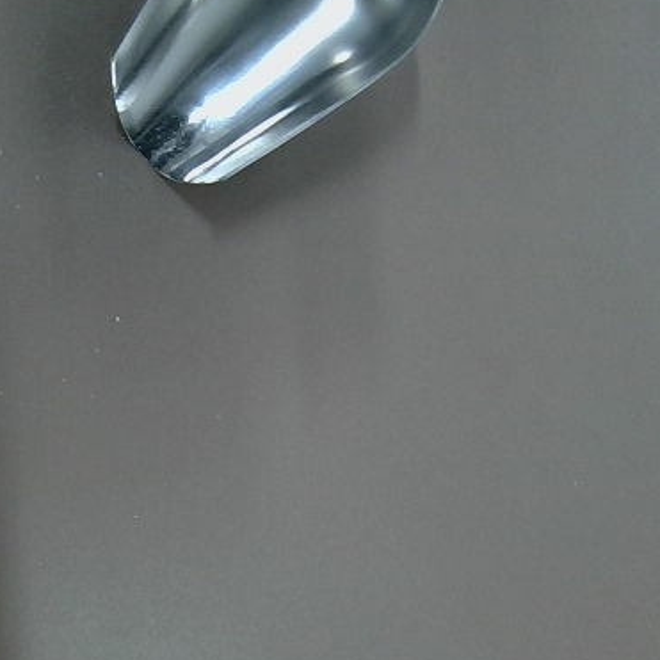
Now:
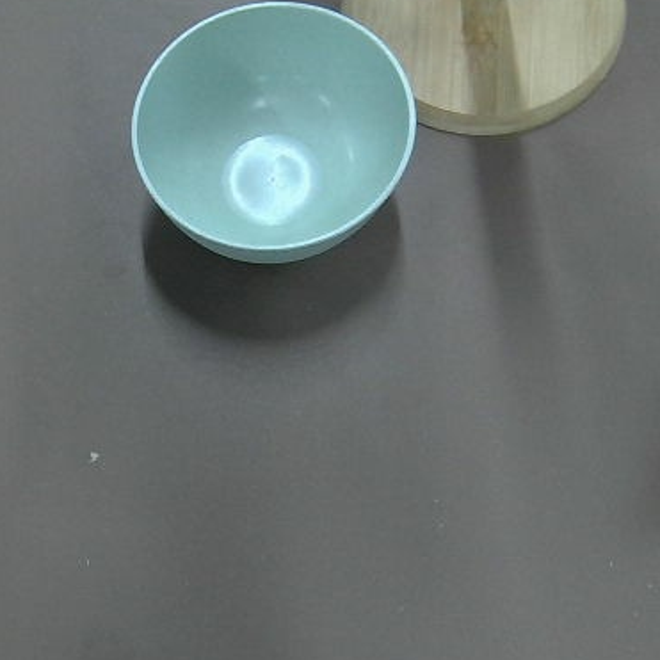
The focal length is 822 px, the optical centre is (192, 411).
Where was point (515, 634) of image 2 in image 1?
out of view
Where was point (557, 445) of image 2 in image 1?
out of view
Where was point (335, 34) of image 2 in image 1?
out of view
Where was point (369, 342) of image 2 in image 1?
out of view
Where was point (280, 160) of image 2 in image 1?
out of view
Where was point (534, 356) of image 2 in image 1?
out of view
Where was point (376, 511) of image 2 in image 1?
out of view
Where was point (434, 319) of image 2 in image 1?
out of view
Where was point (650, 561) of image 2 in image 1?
[36, 151]
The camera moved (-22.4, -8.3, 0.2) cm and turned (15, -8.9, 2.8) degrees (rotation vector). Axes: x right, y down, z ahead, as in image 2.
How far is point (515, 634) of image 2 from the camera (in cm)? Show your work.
In image 1: out of view, so can't triangulate
Depth ≈ 37.7 cm
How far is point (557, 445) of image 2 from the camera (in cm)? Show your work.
In image 1: out of view, so can't triangulate
Depth ≈ 39.5 cm
